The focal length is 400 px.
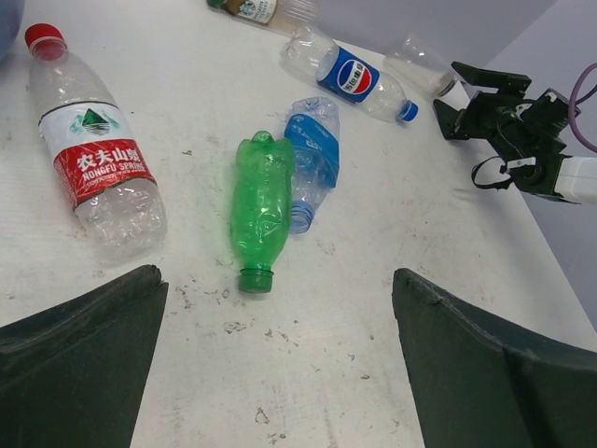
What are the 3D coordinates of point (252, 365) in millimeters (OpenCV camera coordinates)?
(-41, 125, 356)

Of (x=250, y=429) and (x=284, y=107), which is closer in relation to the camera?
(x=250, y=429)

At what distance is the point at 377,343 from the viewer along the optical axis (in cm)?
43.8

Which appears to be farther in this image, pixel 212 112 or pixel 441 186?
pixel 441 186

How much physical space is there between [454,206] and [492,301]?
155 mm

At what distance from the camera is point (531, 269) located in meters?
0.667

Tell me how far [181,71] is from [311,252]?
0.268m

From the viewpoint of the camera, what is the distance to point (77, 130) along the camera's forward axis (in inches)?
12.63

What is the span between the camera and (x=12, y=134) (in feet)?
1.134

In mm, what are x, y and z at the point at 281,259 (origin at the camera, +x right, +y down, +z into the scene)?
(-19, 37, 428)

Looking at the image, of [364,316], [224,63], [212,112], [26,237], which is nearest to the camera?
[26,237]

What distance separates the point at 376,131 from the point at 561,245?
440mm

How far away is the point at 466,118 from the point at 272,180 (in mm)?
437

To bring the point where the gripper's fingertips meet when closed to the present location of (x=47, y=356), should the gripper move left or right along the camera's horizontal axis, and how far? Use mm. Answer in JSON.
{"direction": "left", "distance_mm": 41}

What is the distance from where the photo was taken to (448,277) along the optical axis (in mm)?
552

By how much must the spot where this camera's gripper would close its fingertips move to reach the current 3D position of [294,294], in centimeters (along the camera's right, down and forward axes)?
(0.4, 5.4, 26.5)

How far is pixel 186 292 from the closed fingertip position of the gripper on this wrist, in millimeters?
232

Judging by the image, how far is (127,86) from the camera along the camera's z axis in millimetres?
434

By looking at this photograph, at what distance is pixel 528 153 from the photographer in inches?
22.58

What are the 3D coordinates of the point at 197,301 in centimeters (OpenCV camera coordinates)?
(-9.1, 7.0, 35.9)

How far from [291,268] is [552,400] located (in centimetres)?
37.4

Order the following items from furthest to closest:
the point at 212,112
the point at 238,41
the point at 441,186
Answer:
the point at 441,186
the point at 238,41
the point at 212,112

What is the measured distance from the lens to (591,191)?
50.4 cm

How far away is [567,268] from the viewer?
2.485ft

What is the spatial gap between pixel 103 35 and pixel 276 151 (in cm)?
24.6

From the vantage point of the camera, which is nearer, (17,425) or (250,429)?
(17,425)

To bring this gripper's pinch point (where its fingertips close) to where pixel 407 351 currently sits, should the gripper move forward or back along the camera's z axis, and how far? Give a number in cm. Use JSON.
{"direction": "back", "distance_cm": 2.1}
